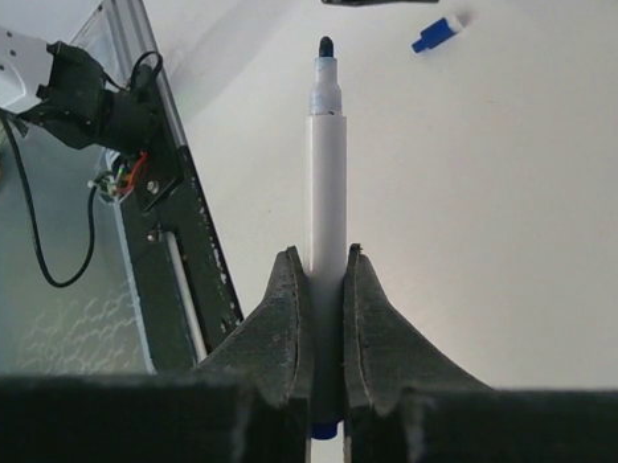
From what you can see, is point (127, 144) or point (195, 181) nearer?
point (195, 181)

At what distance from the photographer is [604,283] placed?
1.075ft

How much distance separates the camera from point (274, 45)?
1.874 feet

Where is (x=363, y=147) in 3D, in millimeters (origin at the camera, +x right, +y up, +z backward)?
(45, 70, -469)

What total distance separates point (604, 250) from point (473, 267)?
0.275 ft

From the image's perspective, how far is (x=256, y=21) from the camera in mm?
600

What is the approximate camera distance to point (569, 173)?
0.353 metres

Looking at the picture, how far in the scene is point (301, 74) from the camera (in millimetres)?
537

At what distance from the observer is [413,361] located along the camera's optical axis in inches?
3.21

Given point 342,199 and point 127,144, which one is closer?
point 342,199

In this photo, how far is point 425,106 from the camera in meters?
0.436

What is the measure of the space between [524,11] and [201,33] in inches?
15.51

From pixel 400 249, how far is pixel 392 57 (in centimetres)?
16.5

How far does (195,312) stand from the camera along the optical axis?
556 mm

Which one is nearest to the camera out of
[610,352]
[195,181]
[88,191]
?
[610,352]

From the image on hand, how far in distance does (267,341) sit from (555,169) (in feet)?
1.055

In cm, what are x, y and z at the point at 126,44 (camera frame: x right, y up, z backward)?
(-24.5, 25.3, -76.8)

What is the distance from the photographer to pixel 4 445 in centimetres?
3.4

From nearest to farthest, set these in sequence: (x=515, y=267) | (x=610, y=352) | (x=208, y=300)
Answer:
(x=610, y=352) < (x=515, y=267) < (x=208, y=300)

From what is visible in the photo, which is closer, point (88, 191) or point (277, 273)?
point (277, 273)

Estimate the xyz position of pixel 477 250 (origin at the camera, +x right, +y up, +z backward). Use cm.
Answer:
(11.5, -1.3, -38.4)

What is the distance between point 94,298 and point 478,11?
1.683 feet

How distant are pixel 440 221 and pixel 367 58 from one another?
0.169 meters
